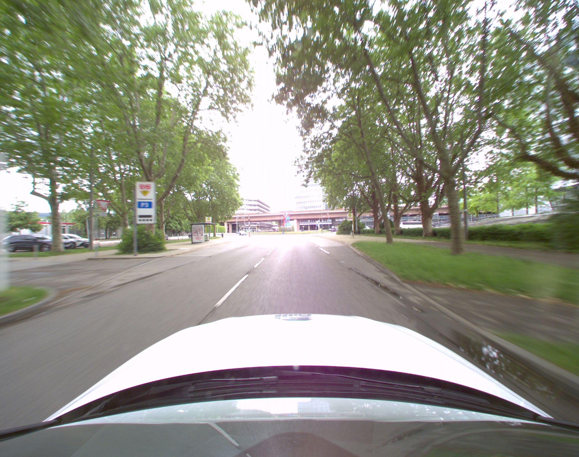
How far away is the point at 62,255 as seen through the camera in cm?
1666

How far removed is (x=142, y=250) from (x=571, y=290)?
20.3 metres

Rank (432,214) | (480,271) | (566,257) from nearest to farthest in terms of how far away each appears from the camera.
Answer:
(480,271) → (566,257) → (432,214)

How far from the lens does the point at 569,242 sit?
11295mm

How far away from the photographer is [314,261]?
10790 mm

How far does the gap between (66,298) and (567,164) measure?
22.2 m

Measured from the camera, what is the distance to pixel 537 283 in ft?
17.1

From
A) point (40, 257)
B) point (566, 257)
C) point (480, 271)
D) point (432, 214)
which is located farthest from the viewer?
point (432, 214)

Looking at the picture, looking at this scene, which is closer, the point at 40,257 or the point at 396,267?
the point at 396,267

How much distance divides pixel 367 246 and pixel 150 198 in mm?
14127

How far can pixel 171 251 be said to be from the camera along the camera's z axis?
55.1 feet

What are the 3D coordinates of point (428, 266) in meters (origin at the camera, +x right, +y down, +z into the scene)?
(4.33, 1.18, 7.04)

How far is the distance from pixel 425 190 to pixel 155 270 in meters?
24.9

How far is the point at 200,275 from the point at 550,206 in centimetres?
1732

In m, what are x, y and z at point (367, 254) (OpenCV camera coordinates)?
(4.01, 1.33, 11.59)

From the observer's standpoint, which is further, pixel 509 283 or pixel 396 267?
pixel 396 267

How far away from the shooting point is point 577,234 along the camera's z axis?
10.8m

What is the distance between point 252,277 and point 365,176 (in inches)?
566

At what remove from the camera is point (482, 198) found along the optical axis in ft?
135

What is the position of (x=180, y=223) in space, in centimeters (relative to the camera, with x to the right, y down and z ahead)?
(-3418, -161, 7118)

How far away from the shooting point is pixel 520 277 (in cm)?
572

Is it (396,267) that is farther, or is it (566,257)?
(566,257)

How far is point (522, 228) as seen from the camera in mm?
15913
